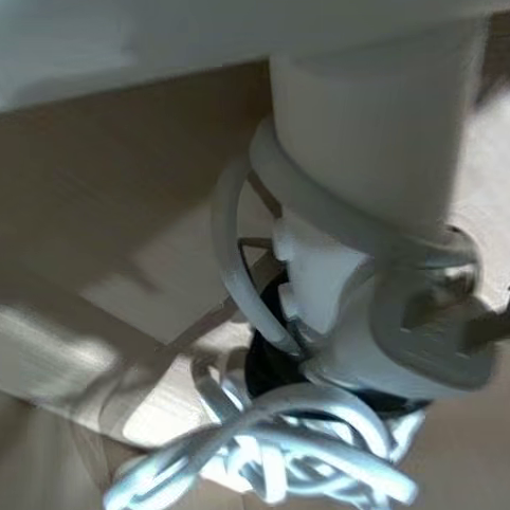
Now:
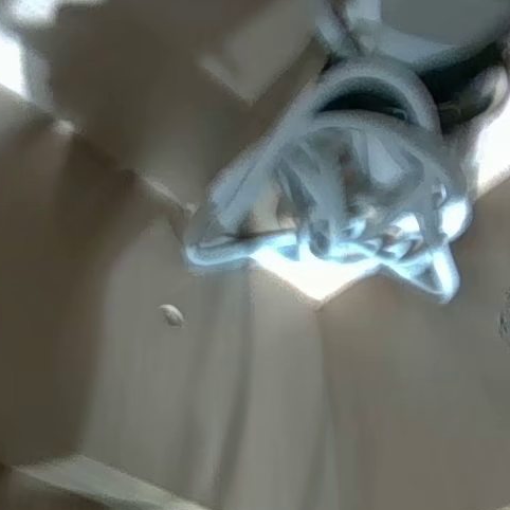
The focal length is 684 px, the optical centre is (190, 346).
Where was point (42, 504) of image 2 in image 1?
out of view
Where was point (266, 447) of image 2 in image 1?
out of view
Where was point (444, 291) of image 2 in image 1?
out of view
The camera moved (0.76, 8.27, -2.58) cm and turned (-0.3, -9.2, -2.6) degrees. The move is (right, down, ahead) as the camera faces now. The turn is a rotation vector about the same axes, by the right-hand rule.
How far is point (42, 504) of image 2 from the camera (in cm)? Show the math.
Match in image 1: out of view, so can't triangulate
Depth ≈ 18.0 cm
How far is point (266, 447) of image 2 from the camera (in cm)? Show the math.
Match in image 1: out of view, so can't triangulate
Depth ≈ 22.3 cm
